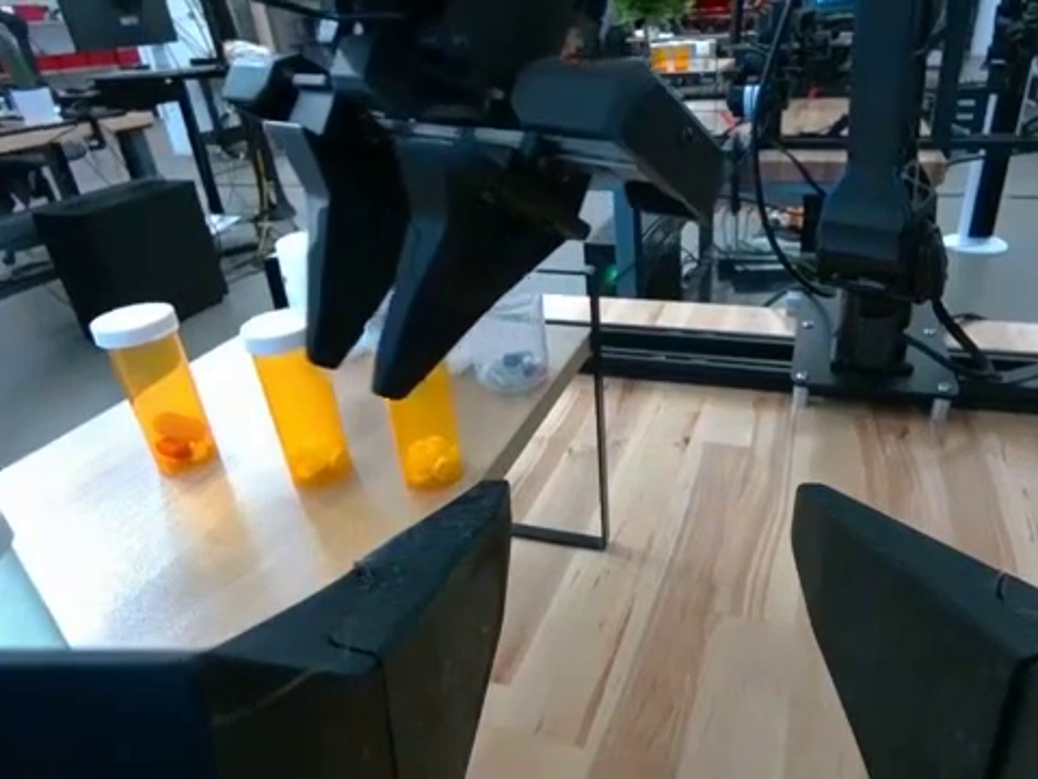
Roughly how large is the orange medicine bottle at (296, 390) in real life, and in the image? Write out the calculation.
Actual size ≈ 6.4 cm
Opposite edges: (268, 311), (329, 480)
Size in the image = √((329 − 268)² + (480 − 311)²) = 180 px
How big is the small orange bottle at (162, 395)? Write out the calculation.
Actual size ≈ 6.5 cm
Opposite edges: (127, 307), (191, 468)
Size in the image = √((191 − 127)² + (468 − 307)²) = 173 px
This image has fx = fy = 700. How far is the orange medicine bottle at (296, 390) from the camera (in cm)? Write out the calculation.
Depth = focal length × actual size ÷ size in the image = 700 × 6.4 ÷ 180 = 24.9 cm
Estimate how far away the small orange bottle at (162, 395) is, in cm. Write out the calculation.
Depth = focal length × actual size ÷ size in the image = 700 × 6.5 ÷ 173 = 26.3 cm
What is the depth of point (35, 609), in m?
0.157
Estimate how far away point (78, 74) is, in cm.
328.7
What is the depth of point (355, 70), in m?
0.199
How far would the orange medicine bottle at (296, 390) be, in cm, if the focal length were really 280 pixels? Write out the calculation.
Depth = focal length × actual size ÷ size in the image = 280 × 6.4 ÷ 180 = 10.0 cm
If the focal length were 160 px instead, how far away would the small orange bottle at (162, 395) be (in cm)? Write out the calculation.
Depth = focal length × actual size ÷ size in the image = 160 × 6.5 ÷ 173 = 6.0 cm
